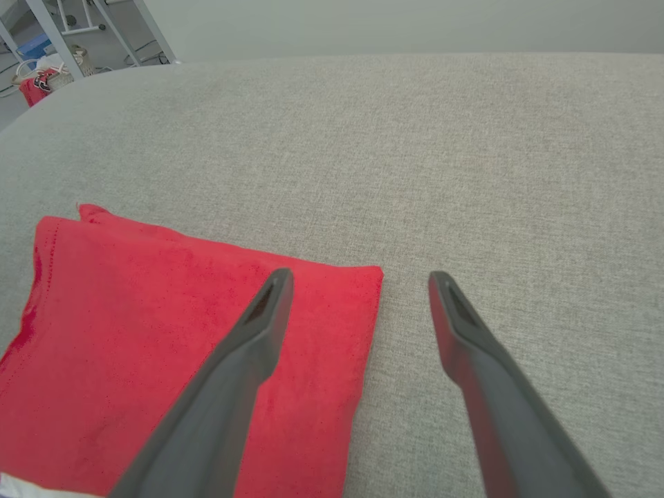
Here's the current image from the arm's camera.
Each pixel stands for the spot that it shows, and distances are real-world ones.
Could you work out the distance between pixel <54, 472> and pixel <394, 178>?
25.4 centimetres
Can you tell how far pixel <627, 393> is from the camera?
14.6 centimetres
From where this photo was taken, how far away is pixel <14, 245>?
31.1 centimetres
How far away does pixel <553, 311> sit from the point where this was shot?
17.1 centimetres
